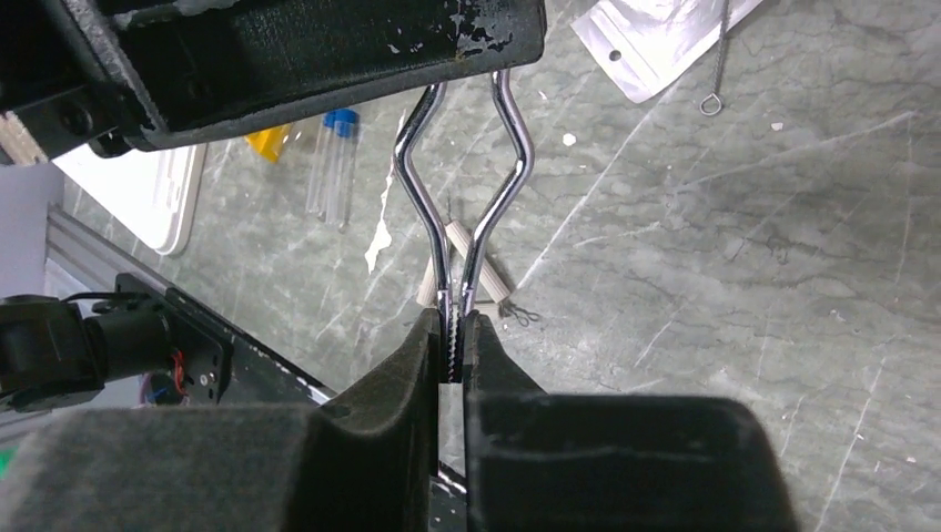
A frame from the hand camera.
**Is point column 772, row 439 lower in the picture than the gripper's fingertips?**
Yes

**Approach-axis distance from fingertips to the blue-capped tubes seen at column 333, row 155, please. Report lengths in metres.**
0.205 m

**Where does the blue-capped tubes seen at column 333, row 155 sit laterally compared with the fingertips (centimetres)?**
Left: 10.2 cm

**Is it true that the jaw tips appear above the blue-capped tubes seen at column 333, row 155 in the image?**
No

